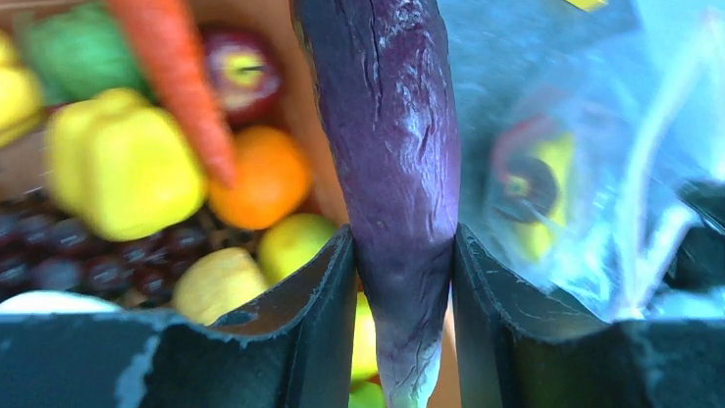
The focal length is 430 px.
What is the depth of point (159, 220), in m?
0.260
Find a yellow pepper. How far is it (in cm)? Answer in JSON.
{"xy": [125, 164], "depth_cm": 23.1}
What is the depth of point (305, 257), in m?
0.293
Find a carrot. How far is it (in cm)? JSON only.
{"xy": [170, 45], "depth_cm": 23.7}
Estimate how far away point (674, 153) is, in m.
0.305
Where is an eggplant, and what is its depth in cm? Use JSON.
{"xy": [389, 114], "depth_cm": 11.4}
